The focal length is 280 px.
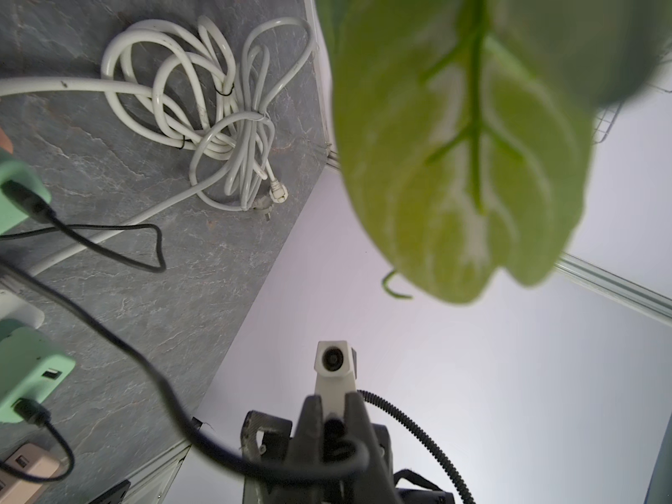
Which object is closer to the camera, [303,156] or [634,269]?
[303,156]

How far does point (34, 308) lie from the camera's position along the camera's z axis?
0.188 m

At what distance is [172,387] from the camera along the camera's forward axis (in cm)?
48.0

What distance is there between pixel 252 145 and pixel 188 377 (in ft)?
1.416

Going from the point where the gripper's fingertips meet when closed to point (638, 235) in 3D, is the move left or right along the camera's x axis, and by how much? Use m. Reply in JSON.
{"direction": "right", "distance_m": 0.567}

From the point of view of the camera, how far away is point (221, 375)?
703 mm

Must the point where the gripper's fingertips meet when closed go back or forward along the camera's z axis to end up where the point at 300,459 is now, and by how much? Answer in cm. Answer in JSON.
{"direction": "back", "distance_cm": 3.0}

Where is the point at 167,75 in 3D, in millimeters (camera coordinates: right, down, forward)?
(-133, -130, 214)

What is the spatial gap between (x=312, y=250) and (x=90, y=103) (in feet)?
1.913

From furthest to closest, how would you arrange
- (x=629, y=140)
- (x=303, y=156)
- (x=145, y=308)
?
1. (x=303, y=156)
2. (x=629, y=140)
3. (x=145, y=308)

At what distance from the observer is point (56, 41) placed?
164mm

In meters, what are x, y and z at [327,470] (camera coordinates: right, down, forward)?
(-0.002, 0.046, 0.064)

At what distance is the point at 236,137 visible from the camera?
0.302 meters

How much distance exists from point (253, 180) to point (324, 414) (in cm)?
34.2

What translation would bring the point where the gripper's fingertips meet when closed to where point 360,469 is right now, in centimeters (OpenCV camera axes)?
(1.0, -0.3, -3.1)

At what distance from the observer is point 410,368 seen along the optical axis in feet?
2.280

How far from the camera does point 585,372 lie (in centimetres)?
67.6

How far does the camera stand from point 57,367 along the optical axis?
0.173 m

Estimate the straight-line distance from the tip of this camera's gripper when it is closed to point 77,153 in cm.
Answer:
24.4

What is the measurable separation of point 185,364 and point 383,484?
20.63 inches

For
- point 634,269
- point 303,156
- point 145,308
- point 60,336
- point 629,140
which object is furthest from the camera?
point 634,269

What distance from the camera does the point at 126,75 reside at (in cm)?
20.2

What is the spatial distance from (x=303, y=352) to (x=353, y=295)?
18.5 centimetres

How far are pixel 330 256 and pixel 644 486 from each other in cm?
81.1

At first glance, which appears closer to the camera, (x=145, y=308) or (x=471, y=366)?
(x=145, y=308)

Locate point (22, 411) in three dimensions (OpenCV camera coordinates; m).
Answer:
(-0.183, 0.087, 0.157)

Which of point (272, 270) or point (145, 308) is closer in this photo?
point (145, 308)
